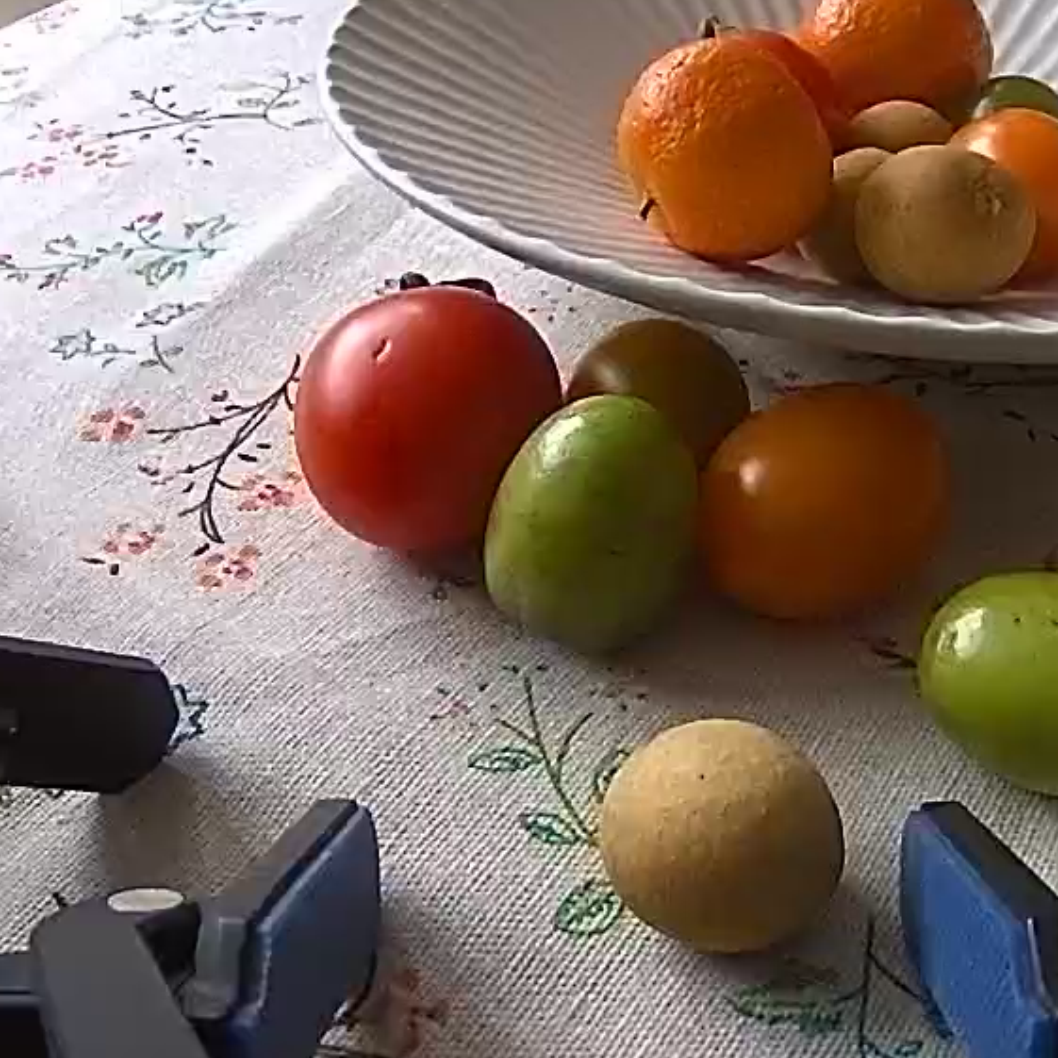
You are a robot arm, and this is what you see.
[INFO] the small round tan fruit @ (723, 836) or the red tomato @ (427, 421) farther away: the red tomato
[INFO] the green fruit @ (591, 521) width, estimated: 3 cm
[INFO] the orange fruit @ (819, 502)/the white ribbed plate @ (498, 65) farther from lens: the white ribbed plate
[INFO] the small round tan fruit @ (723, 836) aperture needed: 3 cm
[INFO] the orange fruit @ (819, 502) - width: 3 cm
